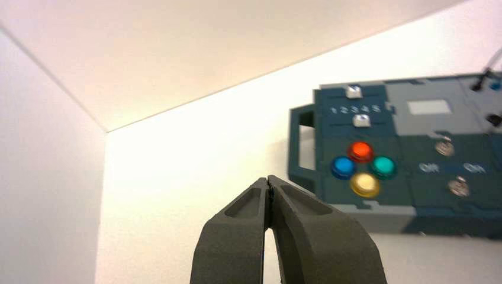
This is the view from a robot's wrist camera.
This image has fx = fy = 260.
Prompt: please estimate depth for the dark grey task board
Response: 321 millimetres.

